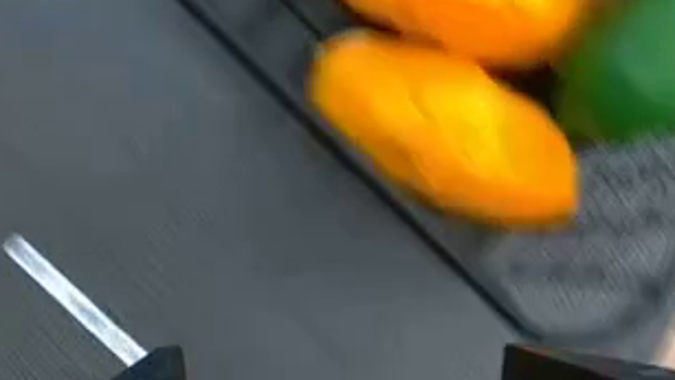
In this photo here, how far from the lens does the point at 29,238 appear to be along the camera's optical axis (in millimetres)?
298

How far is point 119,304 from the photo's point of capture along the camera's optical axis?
0.975 feet

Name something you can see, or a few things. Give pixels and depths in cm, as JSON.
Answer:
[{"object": "green round fruit", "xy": [667, 42], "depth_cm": 24.7}]

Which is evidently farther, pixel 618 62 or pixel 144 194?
pixel 144 194

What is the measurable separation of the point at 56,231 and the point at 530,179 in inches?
7.72

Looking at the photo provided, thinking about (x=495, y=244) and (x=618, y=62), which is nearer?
(x=618, y=62)

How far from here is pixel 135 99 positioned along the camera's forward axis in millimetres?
315

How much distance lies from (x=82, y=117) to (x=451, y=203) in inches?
6.46

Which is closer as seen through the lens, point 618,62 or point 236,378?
point 618,62

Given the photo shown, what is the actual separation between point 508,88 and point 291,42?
0.337 feet

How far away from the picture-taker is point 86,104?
1.024 ft

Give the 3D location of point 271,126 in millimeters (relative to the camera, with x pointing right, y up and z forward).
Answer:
(-30, 28, 319)

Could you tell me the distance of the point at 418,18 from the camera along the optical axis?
252 millimetres

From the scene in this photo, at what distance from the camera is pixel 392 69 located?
260mm

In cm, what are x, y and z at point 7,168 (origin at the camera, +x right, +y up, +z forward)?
(-14.5, 1.0, 30.3)

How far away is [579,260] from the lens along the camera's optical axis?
1.054 feet

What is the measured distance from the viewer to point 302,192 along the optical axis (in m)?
0.315

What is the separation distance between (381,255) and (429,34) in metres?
0.101
